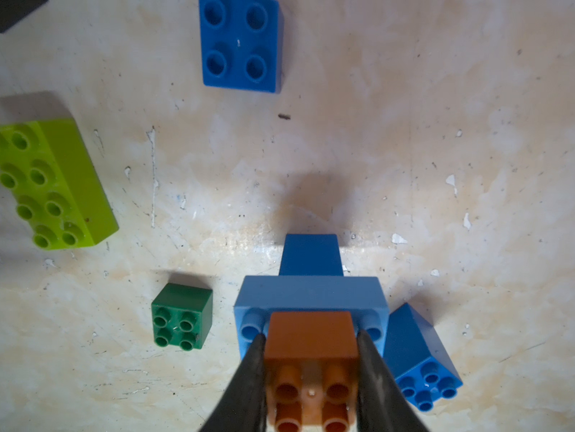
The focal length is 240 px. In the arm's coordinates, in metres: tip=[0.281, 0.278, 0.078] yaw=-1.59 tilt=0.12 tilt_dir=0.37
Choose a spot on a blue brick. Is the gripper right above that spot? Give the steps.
Blue brick: at (241, 26)
Where the gripper would land: (310, 346)
Error right in the image ≈ -0.031 m
Error up in the image ≈ 0.110 m
Image right, in the arm's axes = (cos(yaw), sin(yaw)) = (cos(-1.59), sin(-1.59)) = (-0.019, -1.000)
Image up, in the arm's axes = (-sin(yaw), cos(yaw)) = (1.000, -0.019)
Move = error right * image right + error up * image up = -0.031 * (-0.019, -1.000) + 0.110 * (1.000, -0.019) = (0.111, 0.029) m
Goal = tip + move = (0.281, 0.278) + (0.111, 0.029) = (0.392, 0.307) m
Length of the move = sqrt(0.111^2 + 0.029^2) = 0.115 m
Lined up (within 0.02 m)? 0.115 >= 0.02, so no
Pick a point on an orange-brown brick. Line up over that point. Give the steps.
Orange-brown brick: at (310, 351)
Where the gripper would land: (310, 346)
Error right in the image ≈ 0.001 m
Error up in the image ≈ 0.012 m (measured parallel to the ground, though from here the point appears below the landing spot)
Image right, in the arm's axes = (cos(yaw), sin(yaw)) = (cos(-1.59), sin(-1.59)) = (-0.019, -1.000)
Image up, in the arm's axes = (-sin(yaw), cos(yaw)) = (1.000, -0.019)
Move = error right * image right + error up * image up = 0.001 * (-0.019, -1.000) + 0.012 * (1.000, -0.019) = (0.012, -0.001) m
Goal = tip + move = (0.281, 0.278) + (0.012, -0.001) = (0.293, 0.277) m
Length of the move = sqrt(0.012^2 + (-0.001)^2) = 0.012 m
Lined up before the move (within 0.02 m)? 0.012 < 0.02, so yes
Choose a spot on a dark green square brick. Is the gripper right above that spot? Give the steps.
Dark green square brick: at (181, 306)
Where the gripper would land: (310, 346)
Error right in the image ≈ -0.083 m
Error up in the image ≈ -0.028 m (measured parallel to the ground, though from here the point appears above the landing spot)
Image right, in the arm's axes = (cos(yaw), sin(yaw)) = (cos(-1.59), sin(-1.59)) = (-0.019, -1.000)
Image up, in the arm's axes = (-sin(yaw), cos(yaw)) = (1.000, -0.019)
Move = error right * image right + error up * image up = -0.083 * (-0.019, -1.000) + (-0.028) * (1.000, -0.019) = (-0.026, 0.084) m
Goal = tip + move = (0.281, 0.278) + (-0.026, 0.084) = (0.255, 0.362) m
Length of the move = sqrt((-0.026)^2 + 0.084^2) = 0.088 m
Lined up (within 0.02 m)? 0.088 >= 0.02, so no
